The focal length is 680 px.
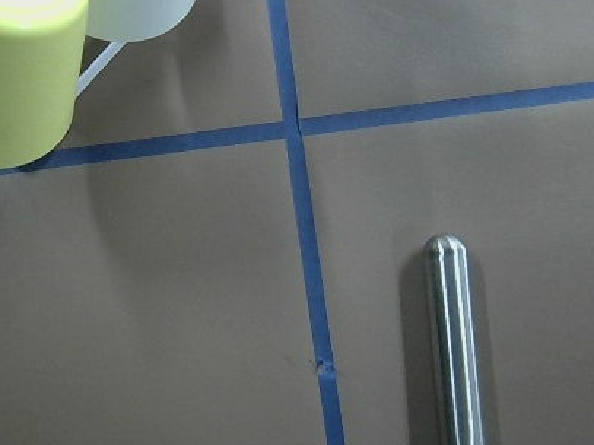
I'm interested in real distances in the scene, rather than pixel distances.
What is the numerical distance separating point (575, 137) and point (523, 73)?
1.85 inches

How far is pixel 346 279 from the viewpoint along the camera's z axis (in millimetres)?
380

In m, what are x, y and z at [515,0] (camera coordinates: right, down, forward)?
(0.124, -0.127, 0.398)

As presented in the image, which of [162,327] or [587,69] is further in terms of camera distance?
[587,69]

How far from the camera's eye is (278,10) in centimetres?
38.3

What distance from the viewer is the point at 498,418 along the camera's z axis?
0.386 m

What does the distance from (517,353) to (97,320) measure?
9.19 inches

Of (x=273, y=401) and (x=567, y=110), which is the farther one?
(x=567, y=110)

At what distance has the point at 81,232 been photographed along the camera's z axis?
36.5 cm

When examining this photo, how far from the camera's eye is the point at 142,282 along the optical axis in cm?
36.7

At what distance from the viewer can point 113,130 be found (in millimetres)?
369

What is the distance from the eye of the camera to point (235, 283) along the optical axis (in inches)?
14.68

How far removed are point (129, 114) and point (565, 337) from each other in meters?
0.273

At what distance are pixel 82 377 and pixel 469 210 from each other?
0.233 metres

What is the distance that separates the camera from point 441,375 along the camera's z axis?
0.371 metres

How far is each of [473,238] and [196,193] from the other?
0.515 ft

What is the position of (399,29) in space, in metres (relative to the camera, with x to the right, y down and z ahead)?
(0.057, -0.109, 0.389)

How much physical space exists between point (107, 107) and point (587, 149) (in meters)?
0.271

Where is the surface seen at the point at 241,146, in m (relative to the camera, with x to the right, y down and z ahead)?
(-0.031, -0.042, 0.377)

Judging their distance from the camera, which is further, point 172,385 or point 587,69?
point 587,69

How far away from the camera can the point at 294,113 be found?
1.249ft
